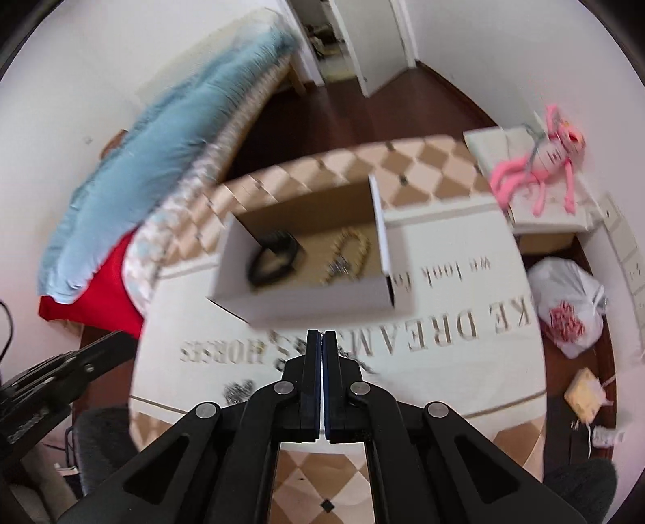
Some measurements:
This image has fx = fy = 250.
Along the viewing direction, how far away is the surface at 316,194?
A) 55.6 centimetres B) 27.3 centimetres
B
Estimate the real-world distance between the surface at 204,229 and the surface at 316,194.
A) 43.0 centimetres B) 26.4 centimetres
B
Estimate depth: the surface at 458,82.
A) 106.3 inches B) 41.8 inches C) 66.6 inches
B
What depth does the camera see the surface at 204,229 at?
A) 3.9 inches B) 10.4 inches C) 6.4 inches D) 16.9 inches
D
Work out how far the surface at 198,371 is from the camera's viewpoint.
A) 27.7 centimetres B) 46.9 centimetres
A
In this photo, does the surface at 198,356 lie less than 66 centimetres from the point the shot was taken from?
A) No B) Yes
B
